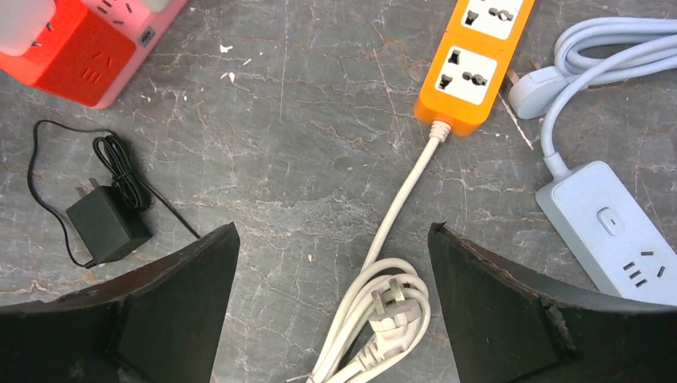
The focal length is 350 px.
Prompt: Suppose something hits the black adapter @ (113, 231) on the side next to the white power strip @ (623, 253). Does the black adapter move right or left in the image?
Response: left

Prompt: Which way would a fan aimed from the black adapter at the white power strip push the air, left or right as seen by the camera?
Response: right

